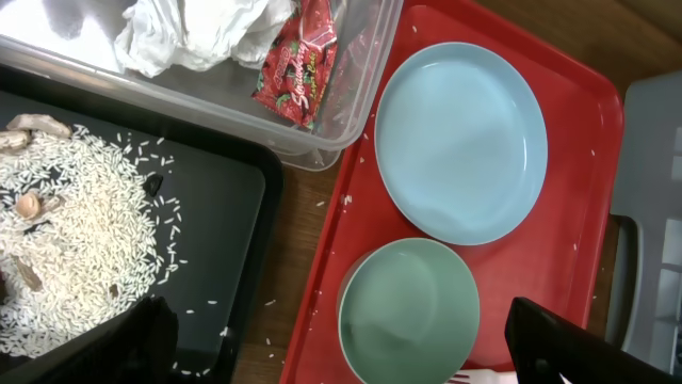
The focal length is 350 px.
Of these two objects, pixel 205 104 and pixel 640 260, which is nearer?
pixel 205 104

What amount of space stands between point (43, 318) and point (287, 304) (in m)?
0.163

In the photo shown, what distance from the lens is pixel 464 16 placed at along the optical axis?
1.095 ft

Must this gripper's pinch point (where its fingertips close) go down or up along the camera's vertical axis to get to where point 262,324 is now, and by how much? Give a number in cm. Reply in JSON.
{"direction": "down", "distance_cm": 7.0}

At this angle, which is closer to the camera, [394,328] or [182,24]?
[182,24]

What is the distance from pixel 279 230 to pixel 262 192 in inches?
1.34

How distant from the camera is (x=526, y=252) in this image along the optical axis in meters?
0.353

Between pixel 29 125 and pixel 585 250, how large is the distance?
503 millimetres

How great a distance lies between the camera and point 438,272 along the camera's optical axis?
309 millimetres

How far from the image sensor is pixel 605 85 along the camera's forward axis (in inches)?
14.90

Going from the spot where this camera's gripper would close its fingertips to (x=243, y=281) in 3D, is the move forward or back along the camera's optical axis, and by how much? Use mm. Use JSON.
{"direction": "forward", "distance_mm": 172}

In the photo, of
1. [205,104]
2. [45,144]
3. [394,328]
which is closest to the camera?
[205,104]

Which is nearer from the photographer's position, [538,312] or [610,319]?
[538,312]

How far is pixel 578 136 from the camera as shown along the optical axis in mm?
379

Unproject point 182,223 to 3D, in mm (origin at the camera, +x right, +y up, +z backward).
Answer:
(-119, -22, -258)

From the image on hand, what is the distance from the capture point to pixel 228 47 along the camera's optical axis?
23.9cm

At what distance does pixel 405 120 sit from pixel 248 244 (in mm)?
174

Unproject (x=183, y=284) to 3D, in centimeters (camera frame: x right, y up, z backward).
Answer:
(-11.8, -6.7, -25.6)

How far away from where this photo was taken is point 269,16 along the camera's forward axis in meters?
0.249

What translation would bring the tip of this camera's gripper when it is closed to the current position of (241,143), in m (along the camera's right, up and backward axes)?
(-0.071, 0.069, -0.151)

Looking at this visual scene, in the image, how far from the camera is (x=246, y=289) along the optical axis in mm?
262

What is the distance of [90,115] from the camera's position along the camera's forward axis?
0.787ft

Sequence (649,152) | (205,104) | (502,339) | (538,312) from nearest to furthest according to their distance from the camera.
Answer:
(538,312), (205,104), (502,339), (649,152)

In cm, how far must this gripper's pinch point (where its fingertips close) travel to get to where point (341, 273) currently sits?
20.0

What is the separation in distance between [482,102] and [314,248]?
216 millimetres

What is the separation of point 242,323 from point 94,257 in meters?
0.112

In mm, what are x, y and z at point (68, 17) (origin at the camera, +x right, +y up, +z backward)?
(-192, 123, -240)
